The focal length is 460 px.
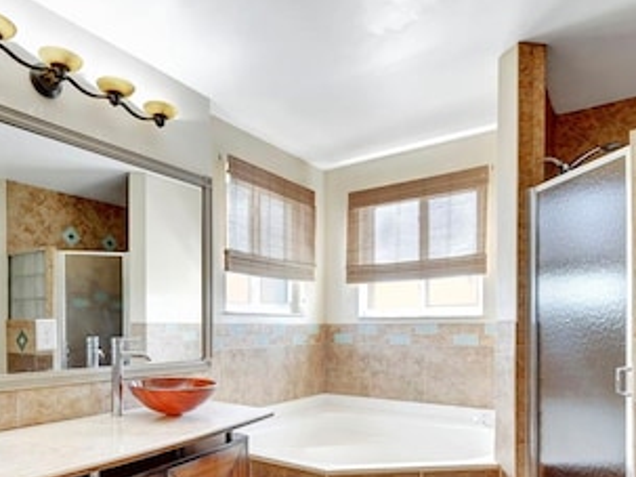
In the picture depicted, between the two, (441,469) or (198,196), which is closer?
(441,469)

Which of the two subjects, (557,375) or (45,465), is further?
(557,375)

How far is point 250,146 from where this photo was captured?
10.5ft

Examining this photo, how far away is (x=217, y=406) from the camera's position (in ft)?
6.93

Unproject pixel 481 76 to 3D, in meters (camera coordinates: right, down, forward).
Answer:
(0.80, -0.77, 2.67)

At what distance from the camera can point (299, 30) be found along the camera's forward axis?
2.18m

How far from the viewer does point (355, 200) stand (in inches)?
146

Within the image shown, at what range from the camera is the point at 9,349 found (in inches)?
61.7

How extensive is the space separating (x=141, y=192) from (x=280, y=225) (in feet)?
4.07

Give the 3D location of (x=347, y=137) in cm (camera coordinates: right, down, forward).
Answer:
(16, -62, 335)

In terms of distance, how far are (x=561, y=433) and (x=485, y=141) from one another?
77.9 inches

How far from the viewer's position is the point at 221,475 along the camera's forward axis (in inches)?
68.0

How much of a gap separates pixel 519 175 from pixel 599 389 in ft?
3.29

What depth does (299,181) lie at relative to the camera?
11.9ft

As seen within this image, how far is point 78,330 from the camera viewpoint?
183 centimetres

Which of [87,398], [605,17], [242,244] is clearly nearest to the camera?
[87,398]

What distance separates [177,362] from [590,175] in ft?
6.61

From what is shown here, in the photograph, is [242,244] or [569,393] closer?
[569,393]

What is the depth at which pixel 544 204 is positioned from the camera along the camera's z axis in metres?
2.21

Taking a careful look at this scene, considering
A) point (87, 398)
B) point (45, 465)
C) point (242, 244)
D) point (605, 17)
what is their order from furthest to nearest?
point (242, 244), point (605, 17), point (87, 398), point (45, 465)

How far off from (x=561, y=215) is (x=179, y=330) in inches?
73.6

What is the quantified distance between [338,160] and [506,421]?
7.47 feet

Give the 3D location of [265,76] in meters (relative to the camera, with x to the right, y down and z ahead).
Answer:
(-0.30, -0.78, 2.53)
